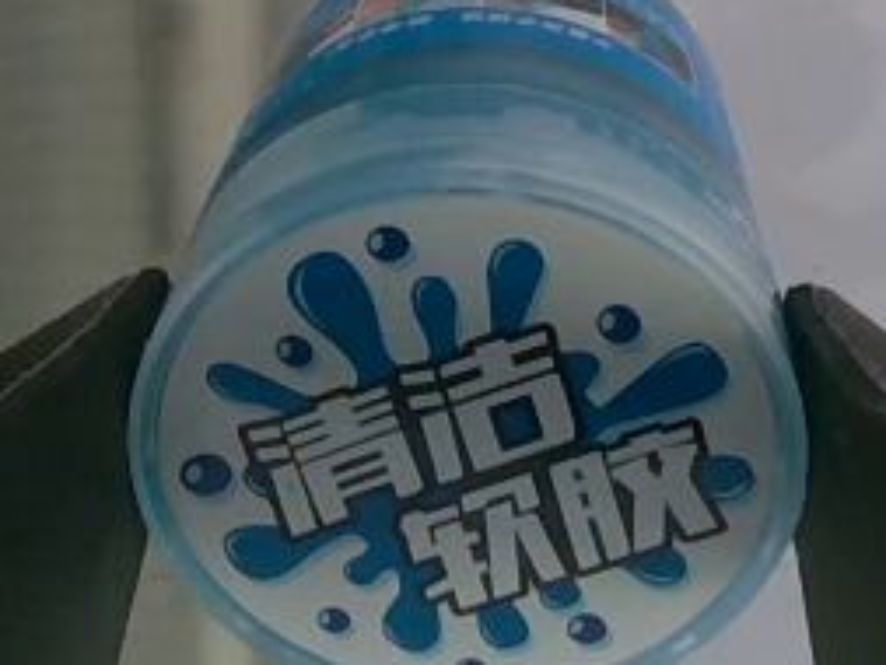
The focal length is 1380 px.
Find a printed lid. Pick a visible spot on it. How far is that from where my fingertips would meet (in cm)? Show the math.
Where the fingertips would meet: pixel (475, 310), depth ~ 14.9 cm
Printed lid: pixel (467, 491), depth ~ 13.0 cm
Ahead = object depth - fingertip depth = 13.0 - 14.9 = -1.9 cm
Right of the fingertips ~ 0.0 cm
Down from the fingertips ~ 1.5 cm
Total distance = sqrt(ahead**2 + right**2 + down**2) = sqrt((-1.9)**2 + 0.0**2 + 1.5**2) = 2.4 cm
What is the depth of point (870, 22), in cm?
40.6
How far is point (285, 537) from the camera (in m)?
0.131
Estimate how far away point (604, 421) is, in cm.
12.6
